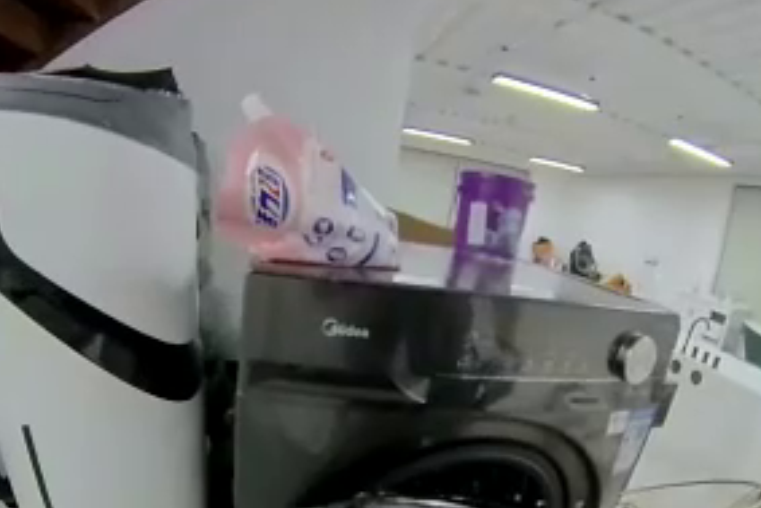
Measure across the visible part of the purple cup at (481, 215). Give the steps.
Physical span: about 14.2 cm
Edge pixels: (456, 213), (526, 220)
Apparent span = sqrt((526 - 456)^2 + (220 - 213)^2) = 70 px
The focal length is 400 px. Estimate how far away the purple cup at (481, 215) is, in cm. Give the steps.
Distance = focal length * physical span / apparent span = 400 * 14.2 / 70 = 81.1 cm
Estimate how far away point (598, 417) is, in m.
0.47
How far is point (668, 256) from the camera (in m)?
5.08
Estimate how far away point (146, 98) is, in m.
0.51
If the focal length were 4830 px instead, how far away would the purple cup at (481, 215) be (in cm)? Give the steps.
Distance = focal length * physical span / apparent span = 4830 * 14.2 / 70 = 979.8 cm
